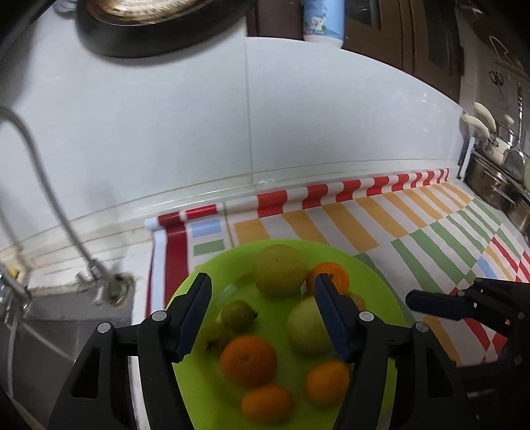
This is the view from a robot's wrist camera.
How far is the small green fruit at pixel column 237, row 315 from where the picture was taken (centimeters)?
15.6 cm

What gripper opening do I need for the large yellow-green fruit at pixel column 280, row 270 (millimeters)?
53 mm

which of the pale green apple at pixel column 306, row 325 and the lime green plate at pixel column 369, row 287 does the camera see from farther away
the lime green plate

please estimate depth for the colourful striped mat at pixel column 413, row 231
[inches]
10.4 in

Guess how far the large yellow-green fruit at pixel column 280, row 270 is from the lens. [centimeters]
17.5 cm

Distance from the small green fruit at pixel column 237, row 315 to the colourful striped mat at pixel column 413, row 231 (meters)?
0.293 m

